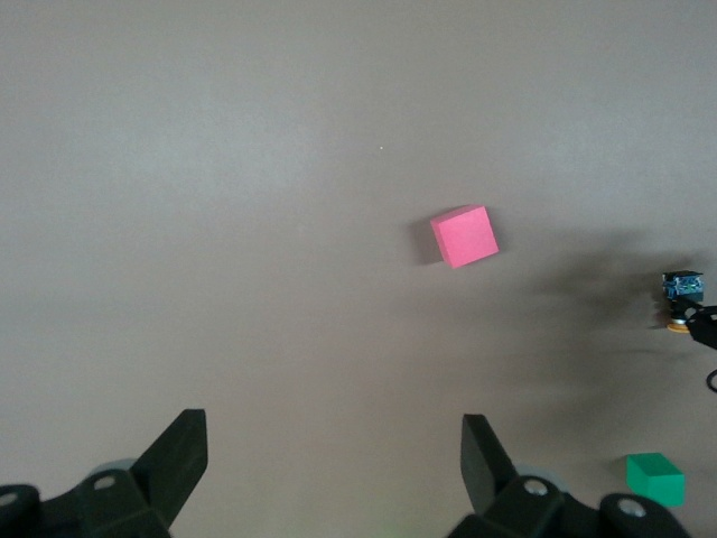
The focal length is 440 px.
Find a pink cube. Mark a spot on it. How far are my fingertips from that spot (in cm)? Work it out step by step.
Where the fingertips would meet: at (334, 438), depth ≈ 16.4 cm
Pink cube: at (464, 232), depth ≈ 52.1 cm
Forward = object depth - fingertip depth = 52.1 - 16.4 = 35.7 cm
Right of the fingertips ≈ 13.3 cm
Down from the fingertips ≈ -11.2 cm
Straight-line distance = √(forward² + right² + down²) = √(35.7² + 13.3² + (-11.2)²) = 39.7 cm
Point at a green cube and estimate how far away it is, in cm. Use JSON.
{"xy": [655, 479], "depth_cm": 59.8}
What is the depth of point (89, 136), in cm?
55.9
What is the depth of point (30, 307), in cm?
60.4
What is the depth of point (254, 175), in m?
0.567
